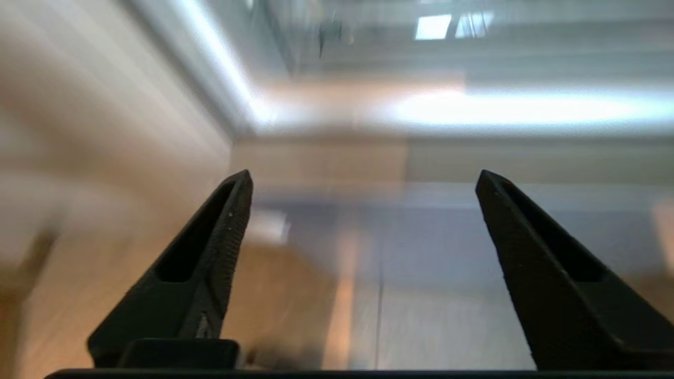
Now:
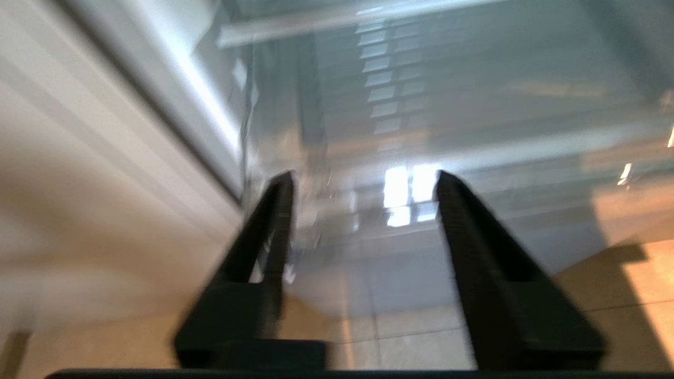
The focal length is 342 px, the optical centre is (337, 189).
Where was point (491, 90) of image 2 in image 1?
[578, 42]
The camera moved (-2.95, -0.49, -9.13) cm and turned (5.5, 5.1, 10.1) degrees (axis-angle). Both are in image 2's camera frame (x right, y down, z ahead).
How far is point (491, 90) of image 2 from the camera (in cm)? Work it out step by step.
Match in image 1: (578, 42)
Lens distortion: small
With the camera's turn undone = (578, 42) rotated by (-5.5, -5.1, -10.1) degrees = (503, 52)
Shift in y = 52 - 90 = -38 px
Pixels from centre = 52 - 189 = -137 px
Depth = (focal length * move down - pixels from centre * move ahead) / shift = (342 * (-0.49) - (-137) * (-9.13)) / (-38) = (-167.58 - 1250.81) / (-38) = -1418.39 / (-38) = 37.3 cm
